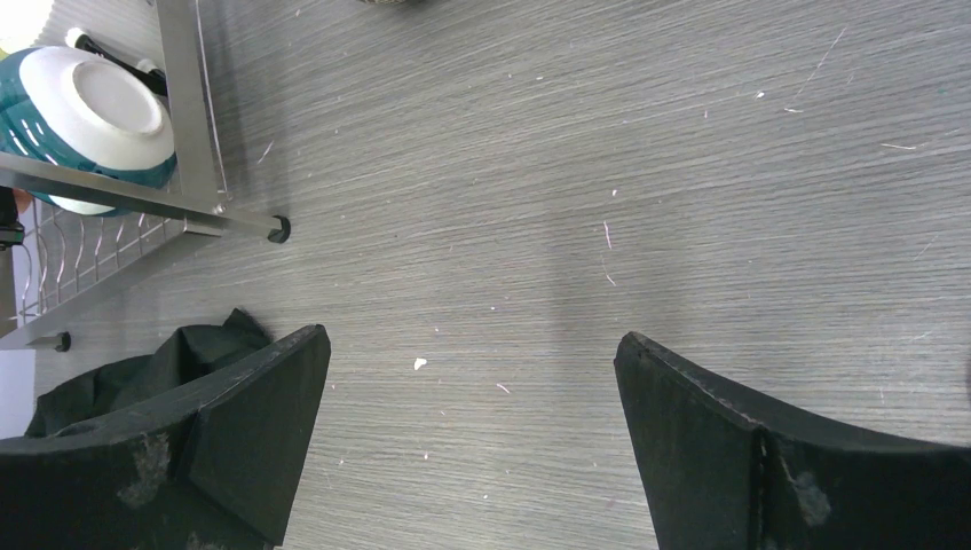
**Question:** Which way to the bowl at pixel <86, 120> from the tool tip, left or right?
**Answer:** left

**Question:** Before grasping the black cloth at pixel <204, 348>, does the gripper need to go left?
**Answer:** Yes.

**Question:** Project the fingertip-to-bowl at pixel <86, 120> vector onto the approach axis: how long is it, in cm? No need to be exact.
**Answer:** 19

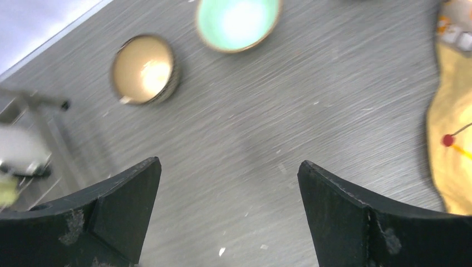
**Question:** Project the fingertip-to-bowl at pixel <236, 22> vector onto the approach axis: how long is it, in cm? No need to be exact.
**Answer:** 27

